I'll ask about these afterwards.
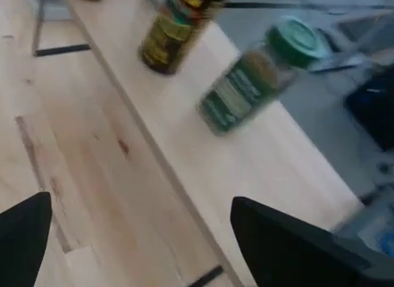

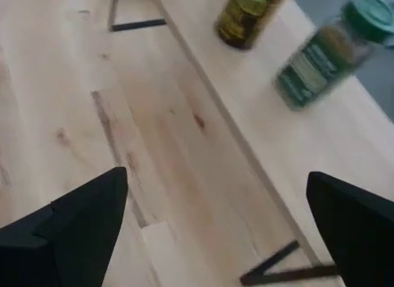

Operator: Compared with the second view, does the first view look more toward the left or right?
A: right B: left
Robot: A
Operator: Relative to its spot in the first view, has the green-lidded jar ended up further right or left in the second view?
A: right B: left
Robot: A
